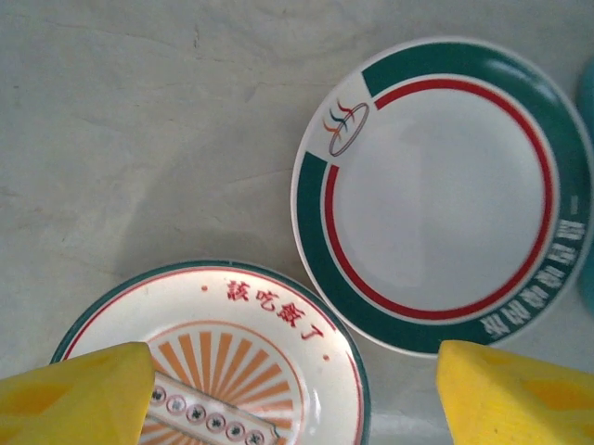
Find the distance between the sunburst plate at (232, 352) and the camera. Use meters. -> 0.214m
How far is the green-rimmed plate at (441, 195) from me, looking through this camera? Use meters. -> 0.223m
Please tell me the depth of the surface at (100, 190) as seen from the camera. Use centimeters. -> 20.3cm
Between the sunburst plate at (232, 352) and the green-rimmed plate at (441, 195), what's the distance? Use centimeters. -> 15.8cm
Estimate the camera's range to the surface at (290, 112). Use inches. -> 8.3in
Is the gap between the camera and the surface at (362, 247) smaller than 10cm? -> no
